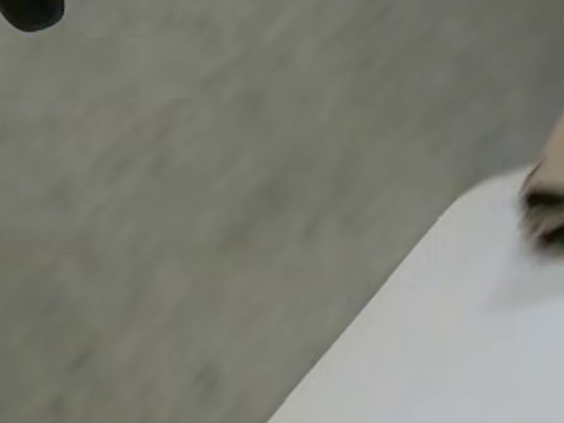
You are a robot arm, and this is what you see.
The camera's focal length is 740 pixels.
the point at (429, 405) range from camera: 0.559 m
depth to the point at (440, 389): 0.566 m
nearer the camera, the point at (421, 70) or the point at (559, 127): the point at (559, 127)
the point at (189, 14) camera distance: 0.786 m
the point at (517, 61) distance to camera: 1.101 m
